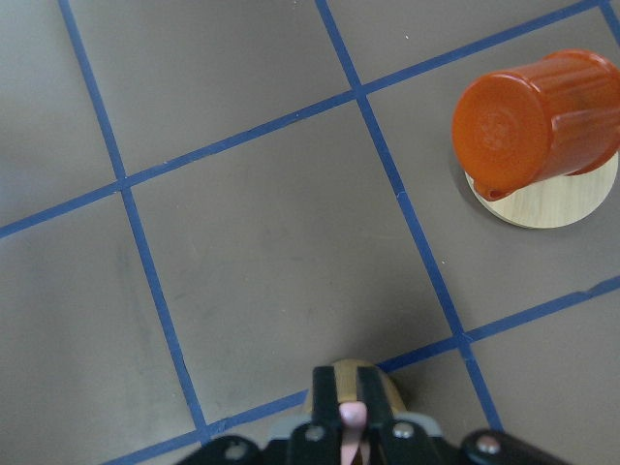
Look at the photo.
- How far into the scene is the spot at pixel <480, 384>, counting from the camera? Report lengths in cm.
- I'd say 37.6 centimeters.
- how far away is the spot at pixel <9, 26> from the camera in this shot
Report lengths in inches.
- It's about 17.8 inches away.
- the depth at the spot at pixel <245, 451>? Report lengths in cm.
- About 10.3 centimeters.
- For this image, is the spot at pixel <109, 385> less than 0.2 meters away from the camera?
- No
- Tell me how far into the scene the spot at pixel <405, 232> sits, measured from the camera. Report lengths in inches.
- Roughly 15.6 inches from the viewpoint.
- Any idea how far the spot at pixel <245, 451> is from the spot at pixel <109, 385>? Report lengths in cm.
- approx 35.5 centimeters
